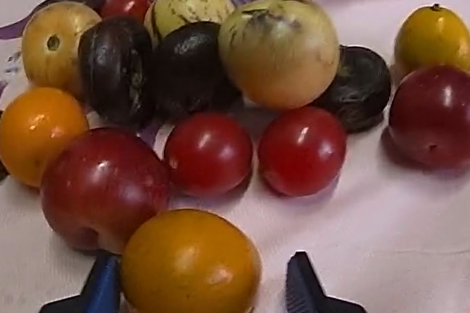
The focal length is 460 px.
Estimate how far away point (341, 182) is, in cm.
16.0
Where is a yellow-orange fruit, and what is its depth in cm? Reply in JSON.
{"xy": [190, 276], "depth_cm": 11.1}
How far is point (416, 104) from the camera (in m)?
0.144
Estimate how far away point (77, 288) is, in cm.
14.3
